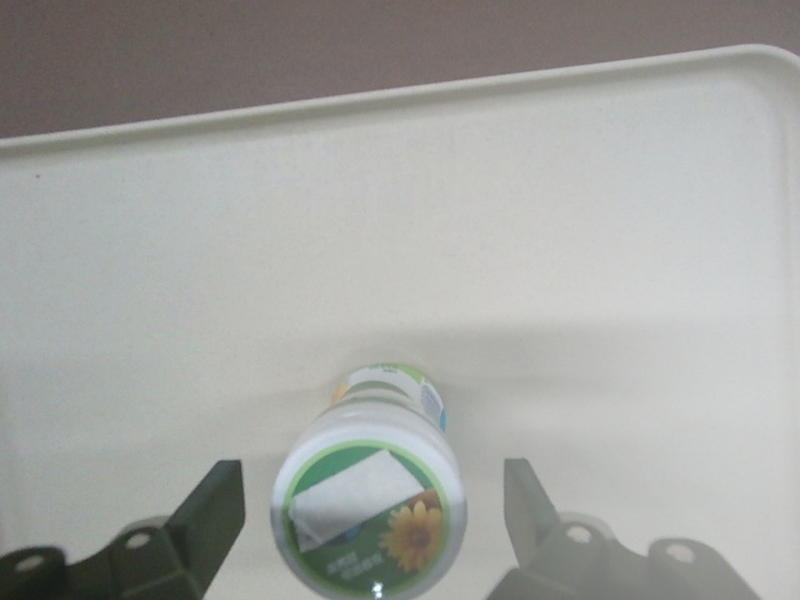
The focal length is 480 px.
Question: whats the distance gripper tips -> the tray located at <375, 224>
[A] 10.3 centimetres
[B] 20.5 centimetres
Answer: [A]

